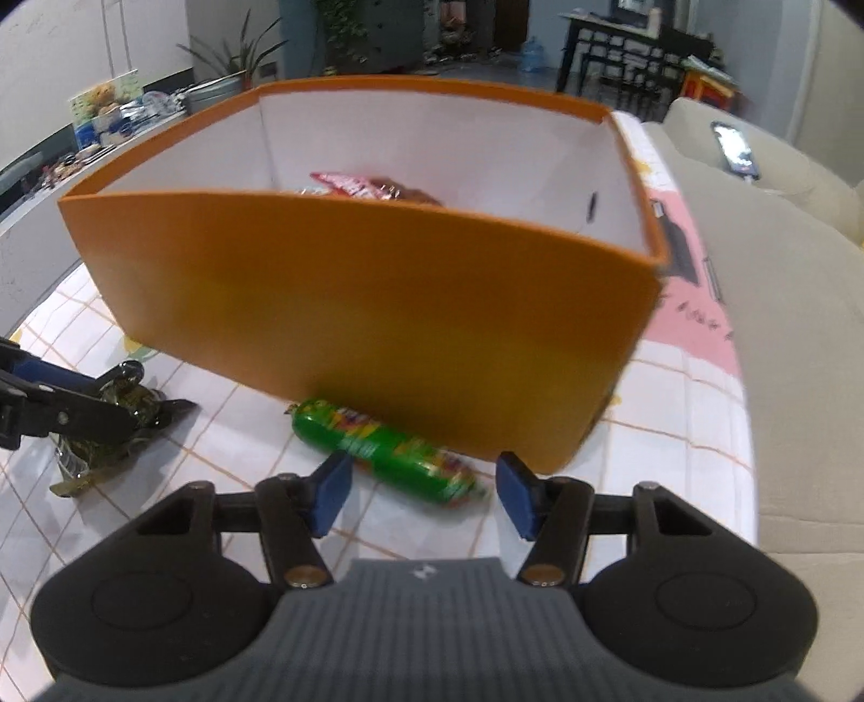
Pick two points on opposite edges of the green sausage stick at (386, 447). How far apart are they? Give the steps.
Actual size: about 1.9 cm
Edge pixels: (374, 474), (394, 430)
Size in the image = sqrt((394 - 374)^2 + (474 - 430)^2) = 48 px
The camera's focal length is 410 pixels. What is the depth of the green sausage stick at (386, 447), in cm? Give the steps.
Depth = focal length * actual size / size in the image = 410 * 1.9 / 48 = 16.2 cm
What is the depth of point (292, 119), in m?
0.29
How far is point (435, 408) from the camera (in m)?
0.15
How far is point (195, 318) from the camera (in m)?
0.16
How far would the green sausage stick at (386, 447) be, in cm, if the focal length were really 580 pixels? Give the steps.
Depth = focal length * actual size / size in the image = 580 * 1.9 / 48 = 23.0 cm
